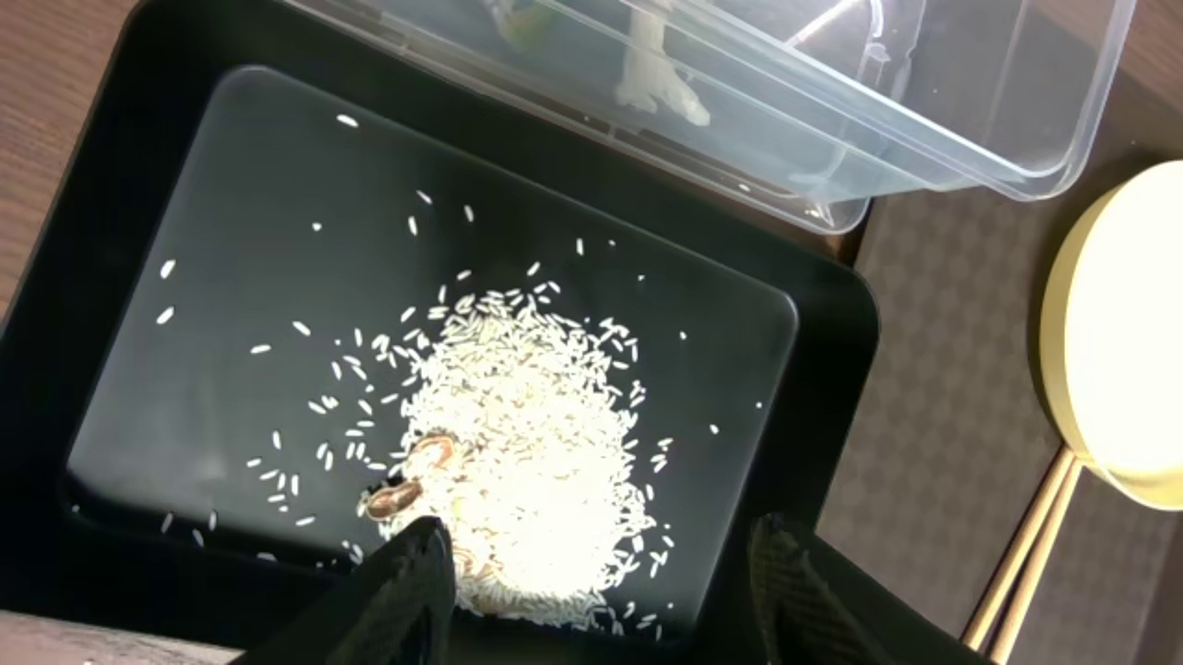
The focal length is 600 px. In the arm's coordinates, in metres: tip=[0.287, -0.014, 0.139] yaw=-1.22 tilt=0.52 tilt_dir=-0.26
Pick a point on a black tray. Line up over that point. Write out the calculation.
Black tray: at (87, 573)
Going straight down, the gripper lands at: (479, 406)
Error right in the picture ≈ -0.121 m
Error up in the picture ≈ -0.044 m
Picture right, in the arm's axes = (cos(yaw), sin(yaw)) = (cos(-1.22), sin(-1.22)) = (0.344, -0.939)
Picture up, in the arm's axes = (-sin(yaw), cos(yaw)) = (0.939, 0.344)
Move = error right × picture right + error up × picture up = -0.121 × (0.344, -0.939) + (-0.044) × (0.939, 0.344) = (-0.083, 0.098) m
New position = tip + move = (0.287, -0.014) + (-0.083, 0.098) = (0.204, 0.084) m
Length of the move = √((-0.083)² + 0.098²) = 0.128 m
Already lined up (within 0.02 m)? 0.128 ≥ 0.02, so no
